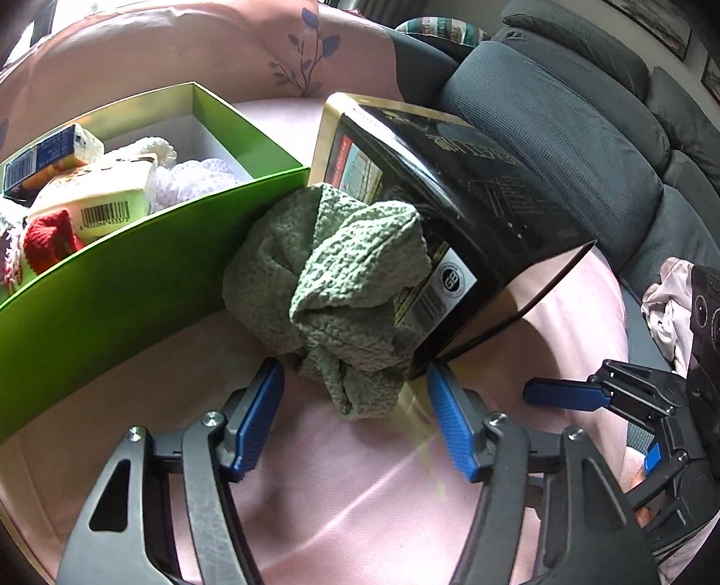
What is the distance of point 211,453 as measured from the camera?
0.061 metres

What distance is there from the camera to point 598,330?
0.235 m

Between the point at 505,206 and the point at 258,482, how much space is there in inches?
5.79

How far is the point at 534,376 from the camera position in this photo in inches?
6.43

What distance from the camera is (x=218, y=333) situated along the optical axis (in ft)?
0.420

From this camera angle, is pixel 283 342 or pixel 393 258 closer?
pixel 393 258

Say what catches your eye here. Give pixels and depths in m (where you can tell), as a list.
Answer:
- grey ribbed sofa (588, 142)
- cream packet (99, 197)
- green cloth (339, 276): 0.088 m
- glossy black tin (478, 206): 0.088 m
- small blue carton (40, 161)
- green box (104, 309)

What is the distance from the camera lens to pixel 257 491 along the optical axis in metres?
0.089

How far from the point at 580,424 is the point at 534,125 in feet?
2.211

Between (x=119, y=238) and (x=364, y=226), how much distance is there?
8.2 centimetres

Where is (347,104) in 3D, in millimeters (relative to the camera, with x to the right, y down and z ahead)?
(-7, -103, 130)

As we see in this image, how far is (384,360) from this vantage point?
10.0cm

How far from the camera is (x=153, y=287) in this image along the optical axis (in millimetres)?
90

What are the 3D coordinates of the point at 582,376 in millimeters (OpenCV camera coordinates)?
(188, 71, 177)

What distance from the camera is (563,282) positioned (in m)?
0.265

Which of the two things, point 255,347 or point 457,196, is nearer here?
point 457,196

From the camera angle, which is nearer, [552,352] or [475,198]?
[475,198]

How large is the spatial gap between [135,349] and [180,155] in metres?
0.171
